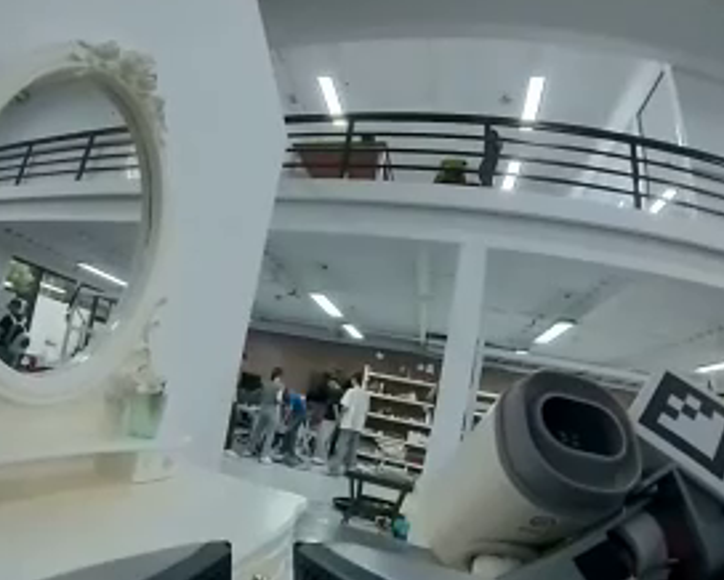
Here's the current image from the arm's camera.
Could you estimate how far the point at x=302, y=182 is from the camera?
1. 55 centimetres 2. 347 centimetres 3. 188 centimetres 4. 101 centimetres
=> 2.
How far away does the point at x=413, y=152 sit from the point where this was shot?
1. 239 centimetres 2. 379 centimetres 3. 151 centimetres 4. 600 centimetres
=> 2.
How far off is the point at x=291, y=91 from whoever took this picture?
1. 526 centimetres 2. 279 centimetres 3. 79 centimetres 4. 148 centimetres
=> 1.
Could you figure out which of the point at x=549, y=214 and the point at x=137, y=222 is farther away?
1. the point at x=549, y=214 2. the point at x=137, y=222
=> 1.
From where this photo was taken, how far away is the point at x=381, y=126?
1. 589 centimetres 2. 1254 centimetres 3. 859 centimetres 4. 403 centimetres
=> 4.
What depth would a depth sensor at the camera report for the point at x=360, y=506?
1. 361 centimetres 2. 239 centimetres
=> 1.
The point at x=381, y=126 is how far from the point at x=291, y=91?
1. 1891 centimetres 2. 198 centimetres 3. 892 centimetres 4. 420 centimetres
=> 2.
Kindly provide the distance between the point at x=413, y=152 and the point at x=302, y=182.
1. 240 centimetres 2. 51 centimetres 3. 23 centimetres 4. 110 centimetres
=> 4.
